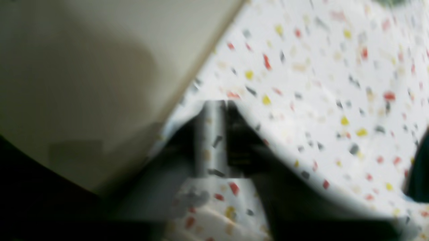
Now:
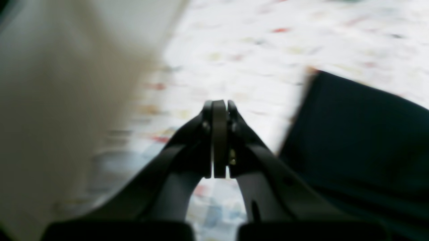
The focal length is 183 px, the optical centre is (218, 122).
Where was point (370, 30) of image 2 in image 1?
[424, 39]
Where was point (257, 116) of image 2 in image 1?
[327, 93]
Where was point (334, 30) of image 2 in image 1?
[398, 33]
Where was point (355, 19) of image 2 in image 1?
[414, 28]
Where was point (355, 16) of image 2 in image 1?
[414, 25]
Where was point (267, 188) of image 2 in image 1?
on the gripper
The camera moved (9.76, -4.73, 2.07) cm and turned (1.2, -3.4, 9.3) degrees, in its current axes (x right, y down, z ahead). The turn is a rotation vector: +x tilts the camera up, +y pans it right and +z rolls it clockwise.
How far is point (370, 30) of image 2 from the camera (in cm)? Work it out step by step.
Same point in image 1: (424, 39)
Lens distortion: too large to triangulate
Estimated depth ≈ 20.4 cm
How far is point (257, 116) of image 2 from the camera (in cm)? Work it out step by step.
Same point in image 1: (327, 93)
Lens distortion: small
Without the rotation = (327, 93) rotated by (-1.2, 3.4, -9.3) degrees = (336, 77)
Disparity in x = 336 − 257 = 79 px
Pixels from centre = 336 − 218 = 118 px
Depth = (focal length × move right − pixels from centre × move ahead) / disparity = (183 × 9.76 − 118 × 2.07) / 79 = (1786.08 − 244.26) / 79 = 1541.82 / 79 = 19.5 cm
